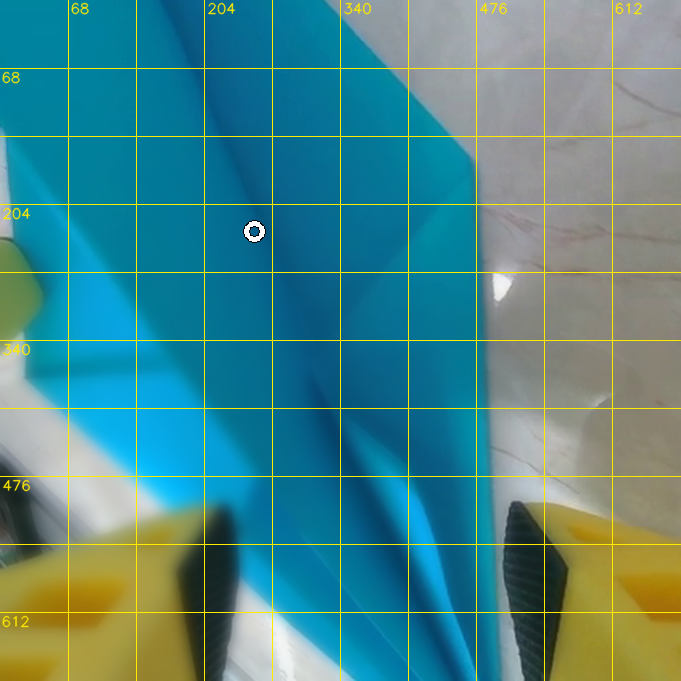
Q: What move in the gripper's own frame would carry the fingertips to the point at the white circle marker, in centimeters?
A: left: 2.1 cm, up: 3.1 cm, forward: 4.3 cm
